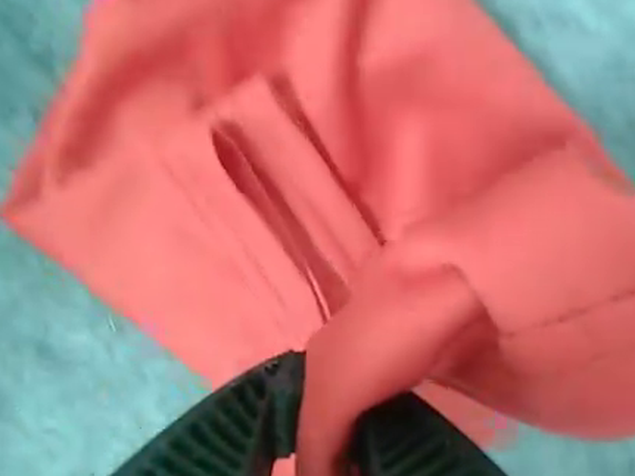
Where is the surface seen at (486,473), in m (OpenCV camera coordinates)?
(0.025, 0.035, 0.095)

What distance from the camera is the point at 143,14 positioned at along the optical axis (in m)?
0.186

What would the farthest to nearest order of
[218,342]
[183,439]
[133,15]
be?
[218,342]
[133,15]
[183,439]

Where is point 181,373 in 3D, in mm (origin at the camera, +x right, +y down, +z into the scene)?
(-46, 47, 231)

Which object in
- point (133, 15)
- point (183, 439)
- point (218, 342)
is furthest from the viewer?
point (218, 342)

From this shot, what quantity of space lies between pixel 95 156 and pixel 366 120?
3.08 inches

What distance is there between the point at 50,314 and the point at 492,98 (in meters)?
0.158

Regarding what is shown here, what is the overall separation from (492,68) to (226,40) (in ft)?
0.254

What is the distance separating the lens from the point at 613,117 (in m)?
0.203

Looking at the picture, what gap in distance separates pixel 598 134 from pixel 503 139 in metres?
0.034

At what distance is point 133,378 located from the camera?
232mm

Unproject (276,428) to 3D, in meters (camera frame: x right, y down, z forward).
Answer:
(-0.007, 0.034, 0.117)

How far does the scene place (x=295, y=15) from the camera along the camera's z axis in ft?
0.618

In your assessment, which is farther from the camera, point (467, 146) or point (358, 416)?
point (467, 146)

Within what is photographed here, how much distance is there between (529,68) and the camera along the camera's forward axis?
0.197 metres

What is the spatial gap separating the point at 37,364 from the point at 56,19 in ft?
0.366

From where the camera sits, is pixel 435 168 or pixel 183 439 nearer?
pixel 183 439

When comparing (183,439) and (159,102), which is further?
(159,102)

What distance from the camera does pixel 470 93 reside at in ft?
0.639

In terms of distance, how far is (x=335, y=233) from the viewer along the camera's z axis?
0.659 ft

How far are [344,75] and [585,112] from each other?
0.077 m

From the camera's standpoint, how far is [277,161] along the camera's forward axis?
0.196 metres

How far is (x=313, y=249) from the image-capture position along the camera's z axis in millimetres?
201
